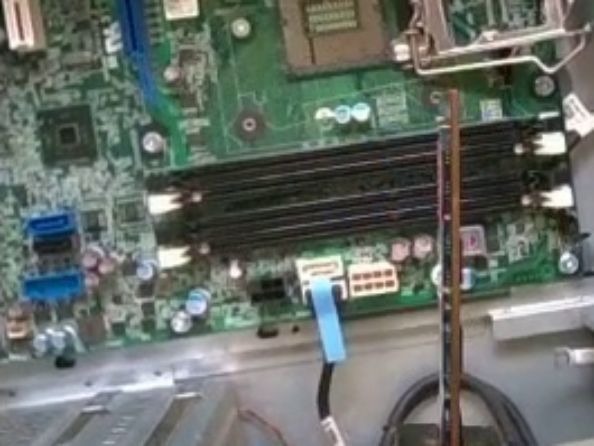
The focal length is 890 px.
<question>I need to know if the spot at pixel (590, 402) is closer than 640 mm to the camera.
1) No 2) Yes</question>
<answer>2</answer>
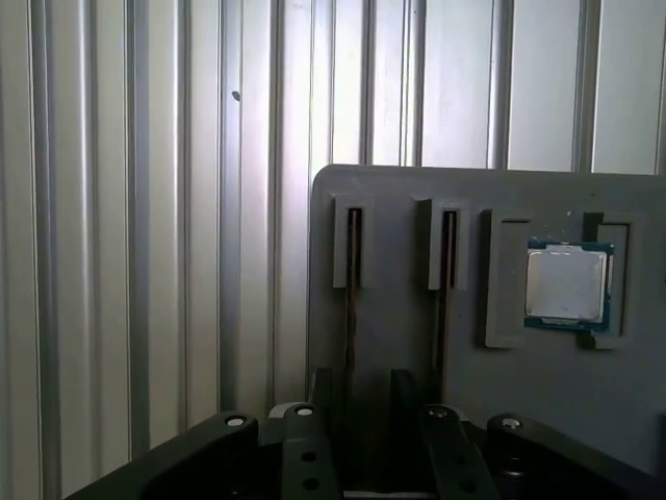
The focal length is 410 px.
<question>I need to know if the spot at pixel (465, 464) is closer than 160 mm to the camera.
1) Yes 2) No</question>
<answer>1</answer>
